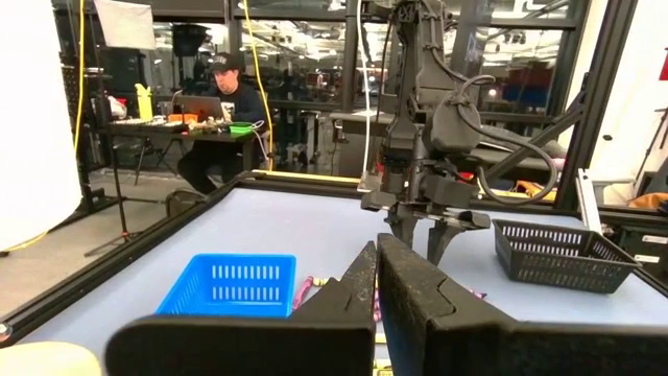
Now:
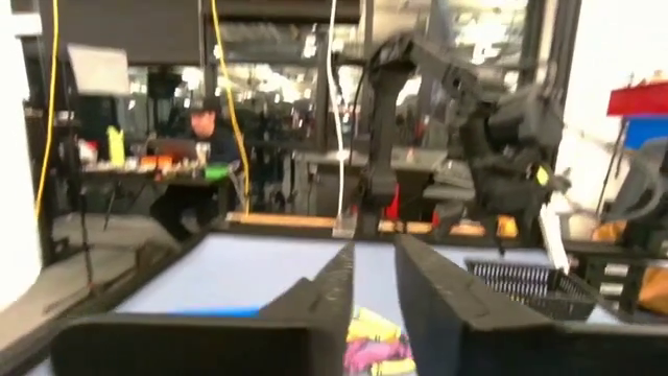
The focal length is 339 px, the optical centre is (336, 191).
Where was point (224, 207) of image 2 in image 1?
[249, 164]
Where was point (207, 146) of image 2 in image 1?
[231, 103]
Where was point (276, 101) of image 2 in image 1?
[300, 60]
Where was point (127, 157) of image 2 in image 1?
[155, 113]
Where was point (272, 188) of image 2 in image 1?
[296, 148]
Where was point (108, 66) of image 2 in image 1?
[133, 18]
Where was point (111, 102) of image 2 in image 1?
[137, 58]
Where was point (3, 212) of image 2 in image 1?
[43, 138]
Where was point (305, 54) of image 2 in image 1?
[332, 7]
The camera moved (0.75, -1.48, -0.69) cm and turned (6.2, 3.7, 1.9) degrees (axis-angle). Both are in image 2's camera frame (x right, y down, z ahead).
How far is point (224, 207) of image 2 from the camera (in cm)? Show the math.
Match in image 1: (249, 164)
Lens distortion: small
With the camera's turn undone = (249, 164) rotated by (-6.2, -3.7, -1.9) degrees = (225, 204)
Parallax in y = 204 − 207 = -3 px, too small to triangulate
Estimated depth ≈ 204.9 cm
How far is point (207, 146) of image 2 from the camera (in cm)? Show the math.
Match in image 1: (231, 103)
Lens distortion: small
With the camera's turn undone = (231, 103) rotated by (-6.2, -3.7, -1.9) degrees = (207, 144)
Parallax in y = 144 − 146 = -2 px, too small to triangulate
Estimated depth ≈ 227.5 cm
